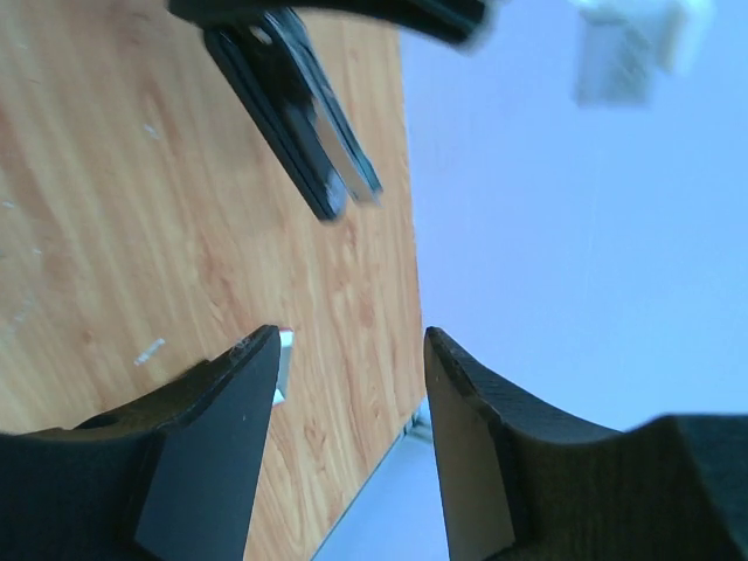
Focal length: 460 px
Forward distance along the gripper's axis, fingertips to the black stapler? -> Approximately 11.5 centimeters
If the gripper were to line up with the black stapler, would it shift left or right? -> Left
